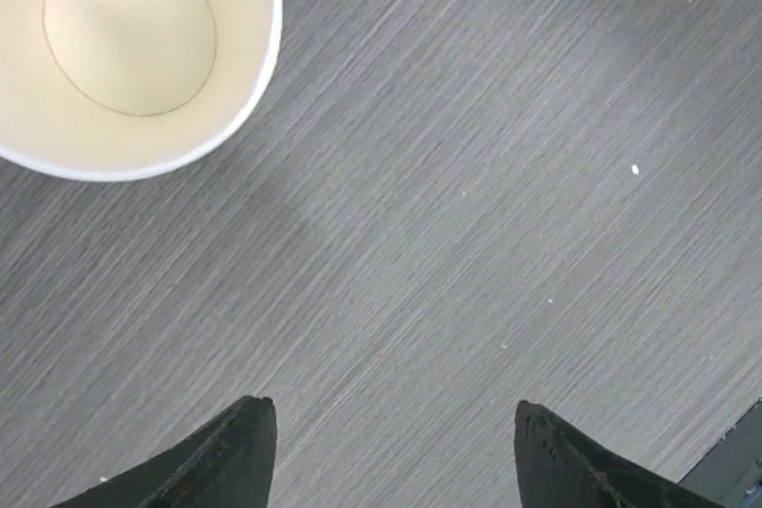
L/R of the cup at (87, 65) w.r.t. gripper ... Left.
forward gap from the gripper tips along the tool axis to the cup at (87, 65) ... 0.145 meters.
